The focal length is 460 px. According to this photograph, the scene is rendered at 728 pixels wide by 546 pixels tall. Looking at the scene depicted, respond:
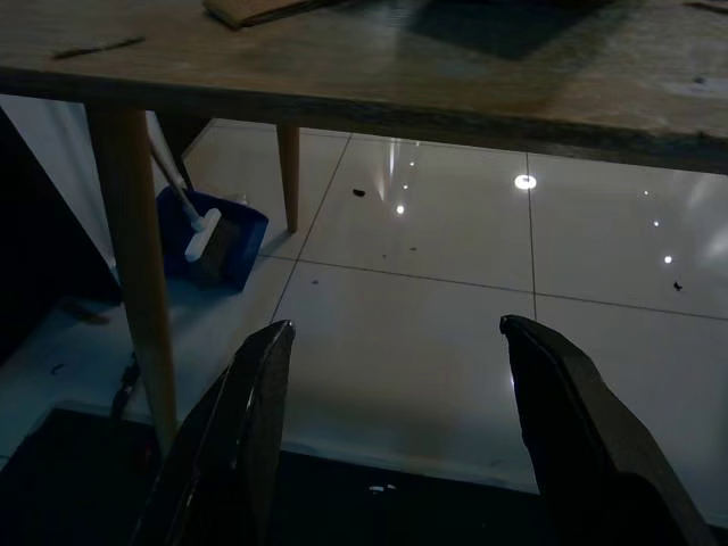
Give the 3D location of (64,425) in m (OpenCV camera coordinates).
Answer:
(-0.577, 0.307, 0.895)

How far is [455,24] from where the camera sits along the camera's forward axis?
0.875 feet

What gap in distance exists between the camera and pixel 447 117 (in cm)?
20.2

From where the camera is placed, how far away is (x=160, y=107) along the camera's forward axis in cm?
24.0

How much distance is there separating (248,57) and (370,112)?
0.270 feet

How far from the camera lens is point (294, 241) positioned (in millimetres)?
1243

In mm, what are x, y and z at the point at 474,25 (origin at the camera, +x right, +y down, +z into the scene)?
(62, -137, 266)

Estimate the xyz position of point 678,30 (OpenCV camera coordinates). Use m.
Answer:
(0.171, -0.129, 0.257)

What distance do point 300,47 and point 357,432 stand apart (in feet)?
2.504

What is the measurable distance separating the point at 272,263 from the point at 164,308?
24.52 inches

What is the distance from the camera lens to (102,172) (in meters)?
0.437

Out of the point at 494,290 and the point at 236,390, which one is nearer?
the point at 236,390

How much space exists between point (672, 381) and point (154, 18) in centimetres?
105.0

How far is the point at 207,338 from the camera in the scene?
1038mm

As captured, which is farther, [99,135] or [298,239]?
[298,239]

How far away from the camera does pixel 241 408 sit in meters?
0.075

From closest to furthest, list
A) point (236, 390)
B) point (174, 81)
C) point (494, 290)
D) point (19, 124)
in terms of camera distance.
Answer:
point (236, 390)
point (174, 81)
point (19, 124)
point (494, 290)

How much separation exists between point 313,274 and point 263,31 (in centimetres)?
91.2

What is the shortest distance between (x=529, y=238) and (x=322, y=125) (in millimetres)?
1090

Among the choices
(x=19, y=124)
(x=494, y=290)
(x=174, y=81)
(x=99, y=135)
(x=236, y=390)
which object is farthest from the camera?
(x=494, y=290)

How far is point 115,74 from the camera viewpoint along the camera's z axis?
0.770 ft

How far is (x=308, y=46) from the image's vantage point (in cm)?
25.1

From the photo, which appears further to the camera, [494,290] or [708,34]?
[494,290]
